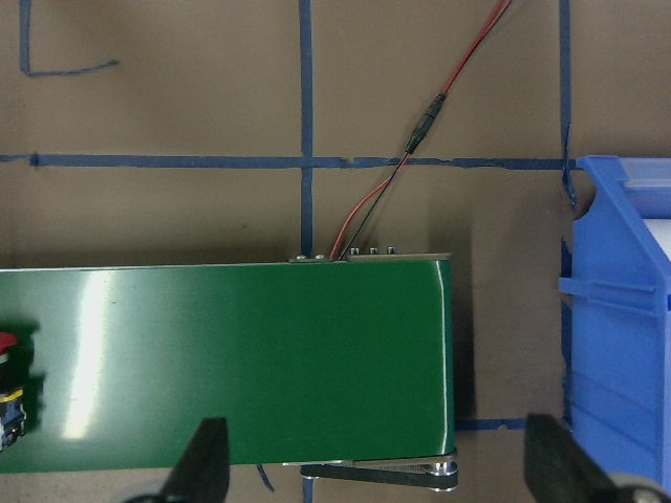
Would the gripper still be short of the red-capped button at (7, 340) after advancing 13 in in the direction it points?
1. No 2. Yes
1.
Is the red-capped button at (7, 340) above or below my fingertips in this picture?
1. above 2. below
1.
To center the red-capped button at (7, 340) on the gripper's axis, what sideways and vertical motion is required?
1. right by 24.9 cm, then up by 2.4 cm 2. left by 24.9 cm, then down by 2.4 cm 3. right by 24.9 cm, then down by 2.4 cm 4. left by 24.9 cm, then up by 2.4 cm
2.
